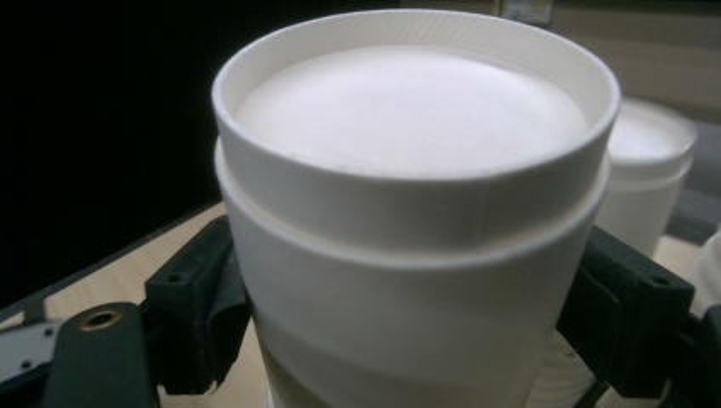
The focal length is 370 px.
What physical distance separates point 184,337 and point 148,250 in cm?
47.3

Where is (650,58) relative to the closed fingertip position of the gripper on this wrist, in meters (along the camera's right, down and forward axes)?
(0.997, -0.509, 1.157)

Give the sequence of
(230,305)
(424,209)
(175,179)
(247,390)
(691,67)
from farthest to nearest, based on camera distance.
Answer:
(691,67), (175,179), (247,390), (230,305), (424,209)

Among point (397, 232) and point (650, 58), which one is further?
point (650, 58)

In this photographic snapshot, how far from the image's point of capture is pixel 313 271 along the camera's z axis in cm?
5.0

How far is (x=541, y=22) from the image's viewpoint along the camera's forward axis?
1391 mm

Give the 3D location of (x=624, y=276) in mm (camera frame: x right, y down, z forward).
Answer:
(49, 13, 68)

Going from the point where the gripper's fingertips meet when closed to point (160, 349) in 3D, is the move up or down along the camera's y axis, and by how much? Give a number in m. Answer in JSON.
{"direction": "down", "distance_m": 0.020}

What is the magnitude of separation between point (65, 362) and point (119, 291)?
1.452ft

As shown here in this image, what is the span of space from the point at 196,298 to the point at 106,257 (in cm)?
51.4

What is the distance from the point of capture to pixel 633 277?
66 mm

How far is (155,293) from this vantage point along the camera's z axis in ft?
0.21

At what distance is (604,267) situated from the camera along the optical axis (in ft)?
0.24

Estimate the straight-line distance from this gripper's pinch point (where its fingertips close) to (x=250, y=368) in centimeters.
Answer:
28.5

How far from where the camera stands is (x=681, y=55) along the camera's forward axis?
1213 millimetres

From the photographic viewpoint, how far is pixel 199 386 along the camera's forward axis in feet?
0.22

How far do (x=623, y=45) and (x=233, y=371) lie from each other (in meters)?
1.60

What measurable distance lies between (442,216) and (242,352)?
1.163ft

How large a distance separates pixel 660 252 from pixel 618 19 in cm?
126.2

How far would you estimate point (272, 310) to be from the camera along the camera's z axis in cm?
6.1

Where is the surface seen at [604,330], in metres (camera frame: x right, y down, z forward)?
(0.048, 0.025, 0.071)

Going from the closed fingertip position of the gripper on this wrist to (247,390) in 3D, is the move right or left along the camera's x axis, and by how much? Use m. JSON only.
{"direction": "left", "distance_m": 0.106}

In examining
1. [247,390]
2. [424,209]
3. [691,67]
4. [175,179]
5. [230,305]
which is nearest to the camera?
[424,209]

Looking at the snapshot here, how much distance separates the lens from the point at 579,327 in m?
0.08

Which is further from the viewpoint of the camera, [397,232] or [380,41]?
[380,41]

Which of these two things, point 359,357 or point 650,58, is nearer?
point 359,357

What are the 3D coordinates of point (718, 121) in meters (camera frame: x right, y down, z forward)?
(1.193, -0.274, 1.224)
